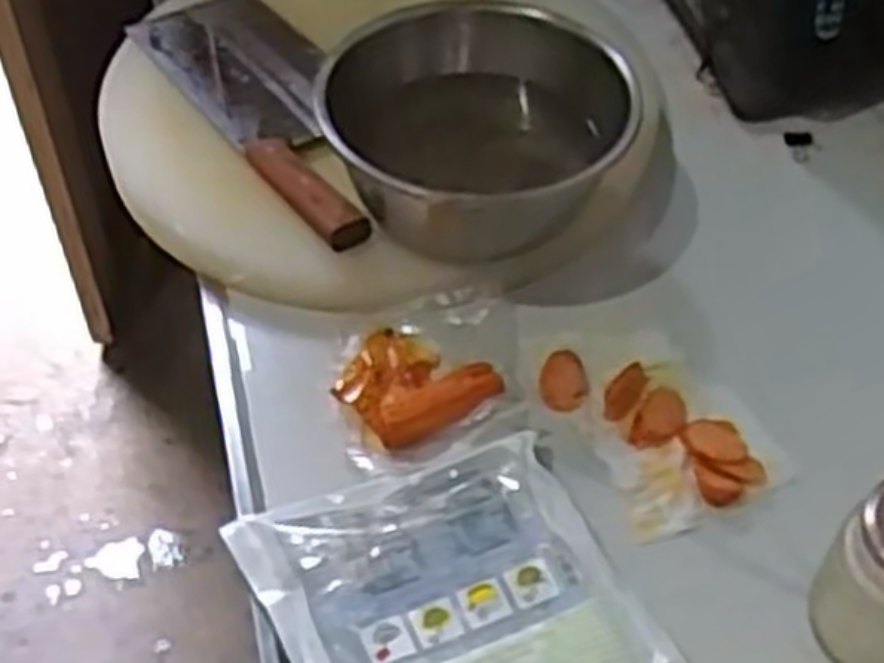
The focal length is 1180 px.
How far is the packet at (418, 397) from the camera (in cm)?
80.5
